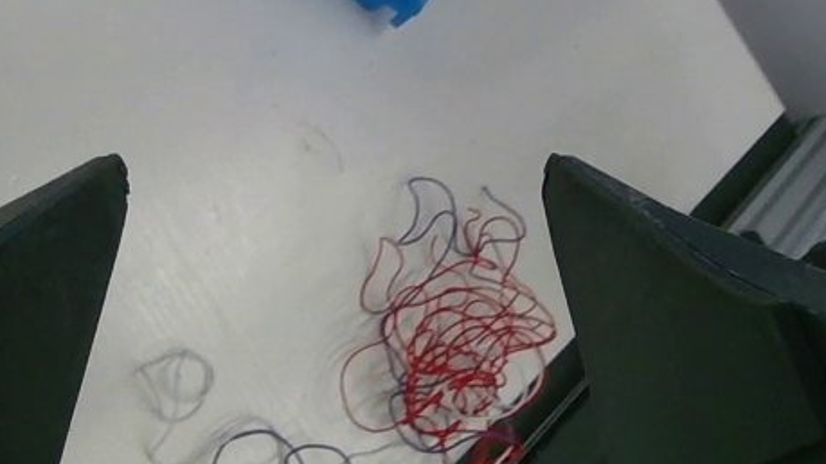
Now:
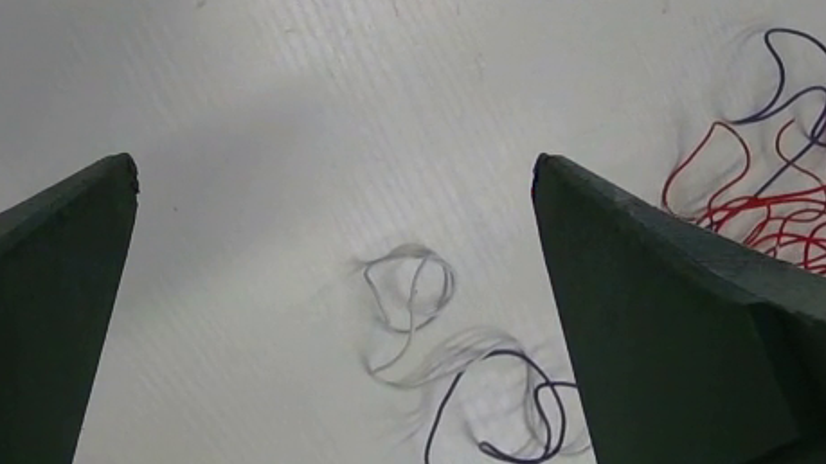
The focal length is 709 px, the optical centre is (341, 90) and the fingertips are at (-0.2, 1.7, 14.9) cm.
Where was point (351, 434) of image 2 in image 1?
out of view
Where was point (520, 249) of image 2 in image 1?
[262, 348]
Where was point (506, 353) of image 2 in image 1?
[259, 432]
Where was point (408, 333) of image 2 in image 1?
[179, 421]
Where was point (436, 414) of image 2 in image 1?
out of view
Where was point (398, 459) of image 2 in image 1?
out of view
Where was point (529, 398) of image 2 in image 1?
out of view
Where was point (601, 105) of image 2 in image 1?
[308, 236]
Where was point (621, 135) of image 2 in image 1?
[326, 257]
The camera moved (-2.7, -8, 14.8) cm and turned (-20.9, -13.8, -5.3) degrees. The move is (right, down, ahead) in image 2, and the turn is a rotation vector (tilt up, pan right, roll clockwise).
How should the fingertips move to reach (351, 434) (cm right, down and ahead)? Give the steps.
In image 1: out of view, so can't triangulate
Depth by eye ≈ 31.0 cm
Right of the camera ≈ 0.5 cm
Down from the camera ≈ 15.2 cm
Offset = (right, down, depth) − fingertips = (0.5, 15.2, 31.0) − (-0.2, 1.7, 14.9) = (0.7, 13.5, 16.1) cm
Between the fingers? no
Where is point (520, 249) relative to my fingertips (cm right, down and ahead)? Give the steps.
In image 1: (262, 348)
Lens distortion: small
Without the rotation = (262, 348) rotated by (20.9, 13.8, 5.3) degrees = (424, 78)
Disparity in y = 78 − 249 = -171 px
Pixels from centre = 78 − 90 = -12 px
Depth = (focal length × move down − pixels from centre × move ahead) / disparity = (709 × (-8) − (-12) × 14.8) / (-171) = (-5672 − (-177.6)) / (-171) = -5494.4 / (-171) = 32.1 cm
Right of the camera = (x − centre x) × depth / focal length = (520 − 341) × 32.1 / 709 = 8.1 cm
Down from the camera = (y − centre y) × depth / focal length = (249 − 90) × 32.1 / 709 = 7.2 cm
Offset = (right, down, depth) − fingertips = (8.1, 7.2, 32.1) − (-0.2, 1.7, 14.9) = (8.3, 5.5, 17.2) cm
Between the fingers? no
